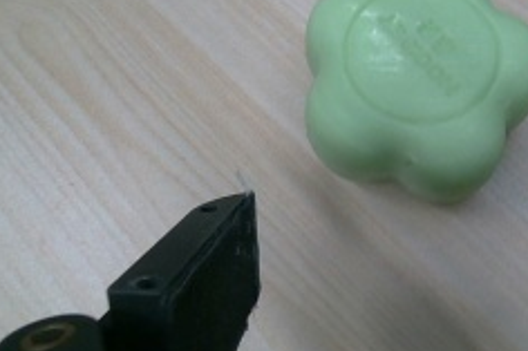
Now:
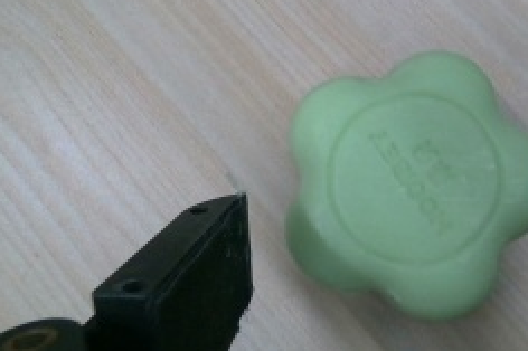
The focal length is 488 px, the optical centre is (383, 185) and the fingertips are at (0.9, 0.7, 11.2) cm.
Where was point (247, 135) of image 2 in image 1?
[265, 67]
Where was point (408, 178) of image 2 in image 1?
[415, 50]
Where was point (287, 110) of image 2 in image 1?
[301, 45]
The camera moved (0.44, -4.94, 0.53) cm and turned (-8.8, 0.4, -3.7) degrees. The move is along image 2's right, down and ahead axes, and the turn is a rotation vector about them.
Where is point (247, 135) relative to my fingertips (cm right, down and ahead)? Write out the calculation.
Same point in image 1: (265, 67)
Lens distortion: small
With the camera's turn undone = (265, 67) rotated by (8.8, -0.4, 3.7) degrees = (266, -24)
Parallax in y = -24 - 135 = -159 px
Pixels from centre = -24 - 185 = -209 px
Depth = (focal length * move down - pixels from centre * move ahead) / parallax = (488 * (-4.94) - (-209) * 0.53) / (-159) = (-2410.72 - (-110.77)) / (-159) = -2299.95 / (-159) = 14.5 cm
Right of the camera = (x - centre x) * depth / focal length = (247 - 383) * 14.5 / 488 = -4.0 cm
Down from the camera = (y - centre y) * depth / focal length = (135 - 185) * 14.5 / 488 = -1.5 cm
Offset = (right, down, depth) - fingertips = (-4.0, -1.5, 14.5) - (0.9, 0.7, 11.2) = (-4.9, -2.2, 3.3) cm
Is that point where the fingertips would close? no
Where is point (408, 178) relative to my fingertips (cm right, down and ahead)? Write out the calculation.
Same point in image 1: (415, 50)
Lens distortion: small
With the camera's turn undone = (415, 50) rotated by (8.8, -0.4, 3.7) degrees = (425, -32)
Parallax in y = -32 - 178 = -210 px
Pixels from centre = -32 - 185 = -217 px
Depth = (focal length * move down - pixels from centre * move ahead) / parallax = (488 * (-4.94) - (-217) * 0.53) / (-210) = (-2410.72 - (-115.01)) / (-210) = -2295.71 / (-210) = 10.9 cm
Right of the camera = (x - centre x) * depth / focal length = (408 - 383) * 10.9 / 488 = 0.6 cm
Down from the camera = (y - centre y) * depth / focal length = (178 - 185) * 10.9 / 488 = -0.2 cm
Offset = (right, down, depth) - fingertips = (0.6, -0.2, 10.9) - (0.9, 0.7, 11.2) = (-0.3, -0.9, -0.3) cm
Is that point where the fingertips would close? yes
